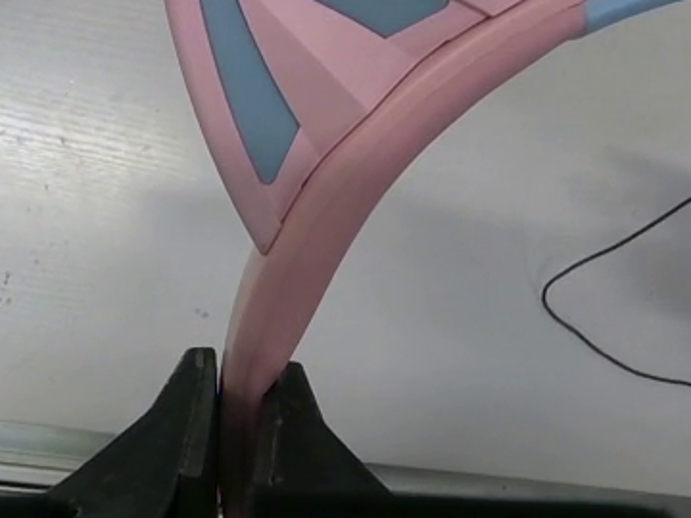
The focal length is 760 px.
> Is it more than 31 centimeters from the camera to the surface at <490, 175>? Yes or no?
yes
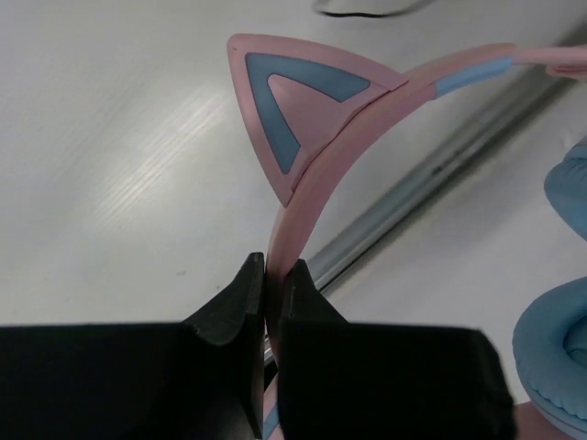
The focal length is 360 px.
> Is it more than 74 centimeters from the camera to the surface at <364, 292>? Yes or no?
no
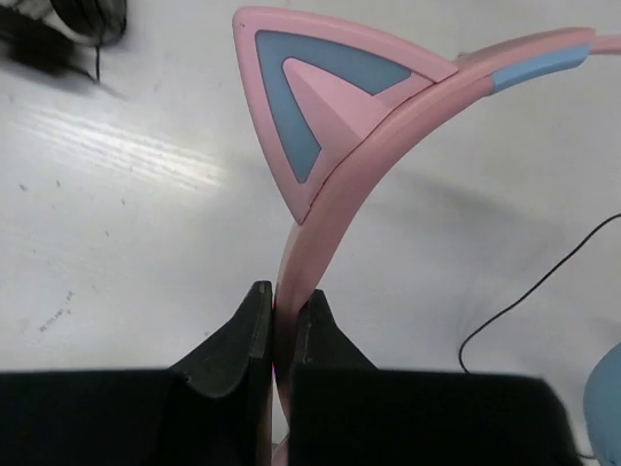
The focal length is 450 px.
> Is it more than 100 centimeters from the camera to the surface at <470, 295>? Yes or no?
no
